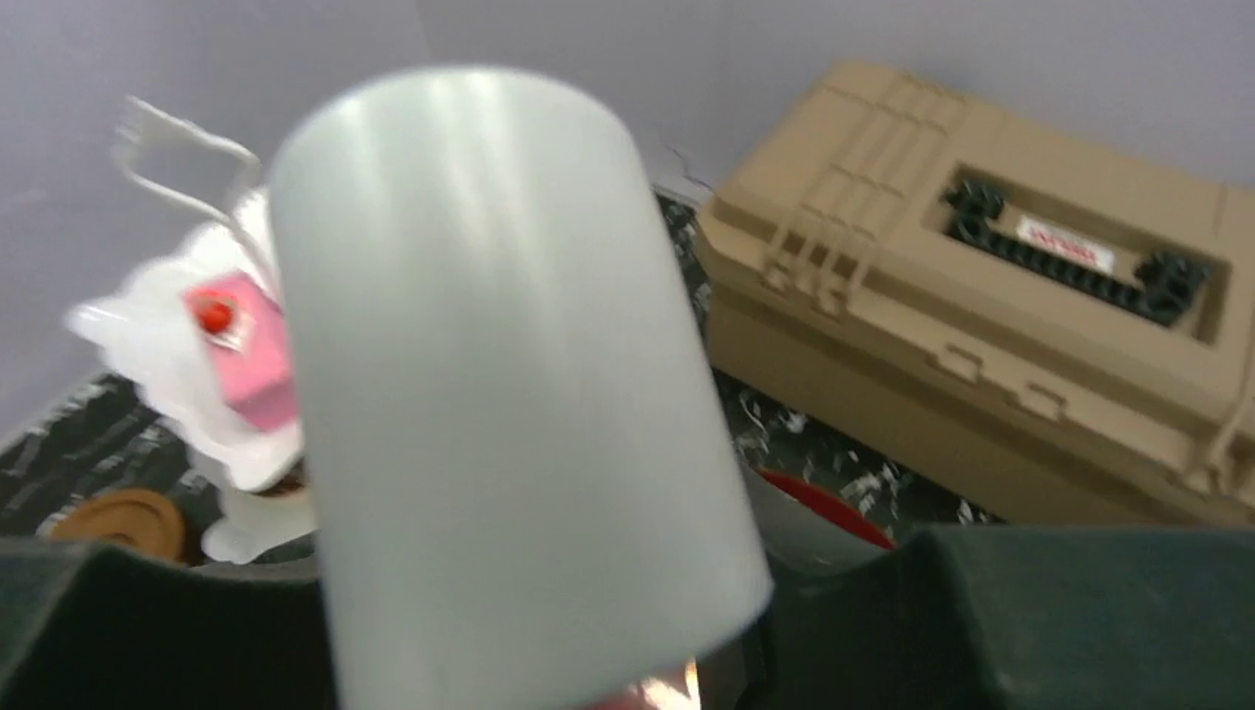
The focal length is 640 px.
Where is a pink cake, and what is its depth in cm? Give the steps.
Pixel: (237, 317)
Edge pixels: (220, 278), (281, 425)
Apparent span = √((281 - 220)² + (425 - 278)²) = 159 px
Real span ≈ 7.1 cm
Depth = focal length · real span / apparent span = 640 · 7.1 / 159 = 28.6 cm
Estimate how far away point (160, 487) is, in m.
0.53
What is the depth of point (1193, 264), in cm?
38.4
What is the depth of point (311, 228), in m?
0.08
